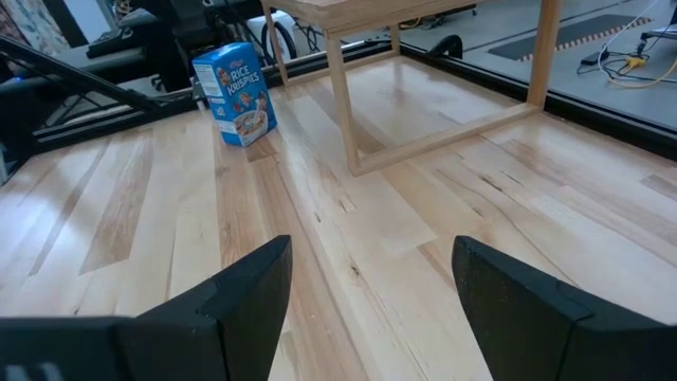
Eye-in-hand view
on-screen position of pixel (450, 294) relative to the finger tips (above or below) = below
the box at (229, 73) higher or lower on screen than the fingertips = higher
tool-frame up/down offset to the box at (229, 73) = up: 5 cm
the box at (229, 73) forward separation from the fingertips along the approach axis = 37 cm
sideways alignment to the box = left: 16 cm
